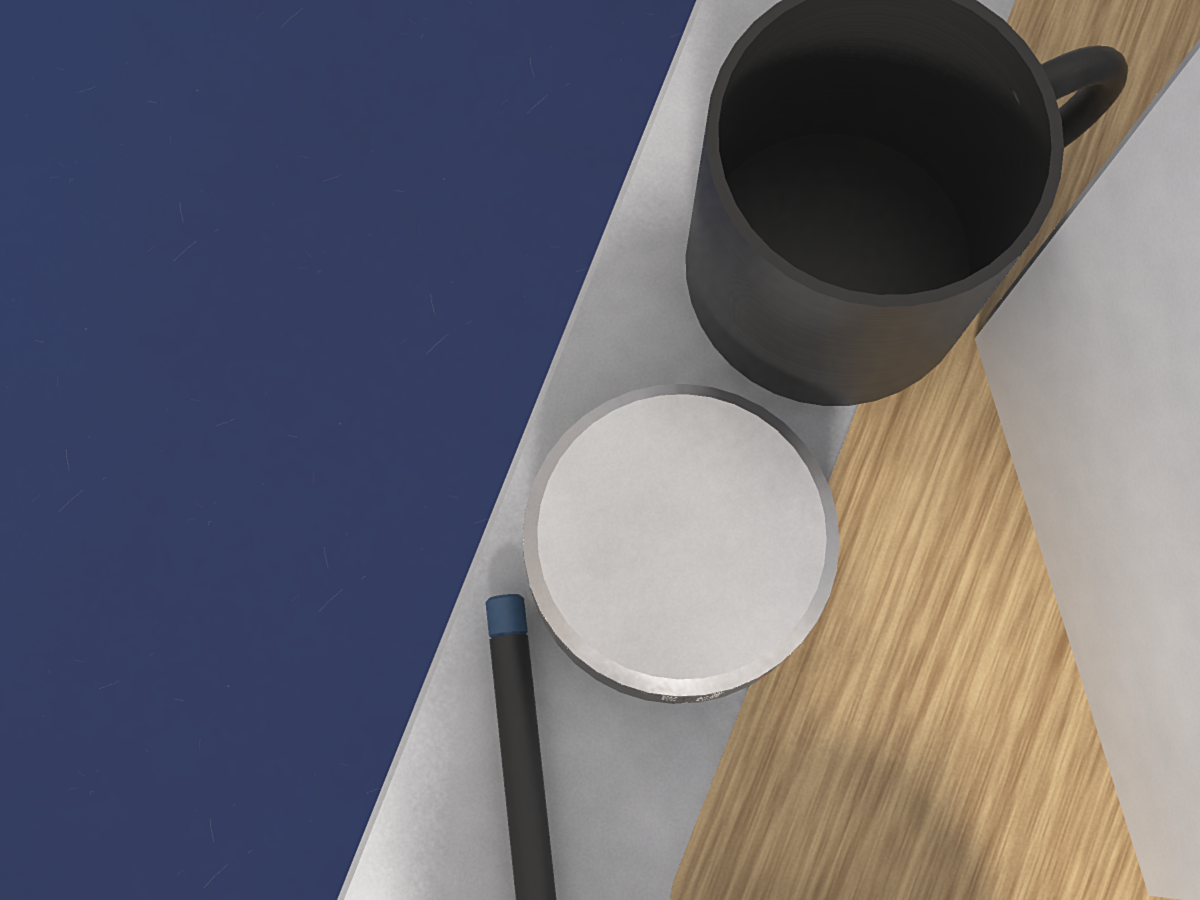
What's the distance between the mug at (874, 186) and the can at (680, 543)? Tell me briefly.
Around 132 mm, point to point.
Report the depth value at the can at (680, 543). Tell me briefly.
Estimated at 441 mm.
i need the depth for the point at (345, 492)
Answer in a sentence.
The depth is 1422 mm.
